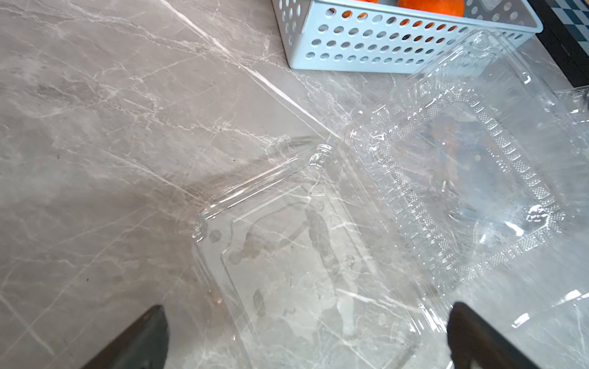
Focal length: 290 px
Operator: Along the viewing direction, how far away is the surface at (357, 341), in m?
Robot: 0.205
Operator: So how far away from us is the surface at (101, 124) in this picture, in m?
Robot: 0.206
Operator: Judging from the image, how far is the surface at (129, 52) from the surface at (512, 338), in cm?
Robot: 38.3
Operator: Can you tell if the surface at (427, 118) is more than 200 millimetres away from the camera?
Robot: Yes.
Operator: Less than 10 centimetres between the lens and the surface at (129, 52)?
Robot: No.
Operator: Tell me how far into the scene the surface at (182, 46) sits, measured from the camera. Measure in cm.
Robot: 24.7
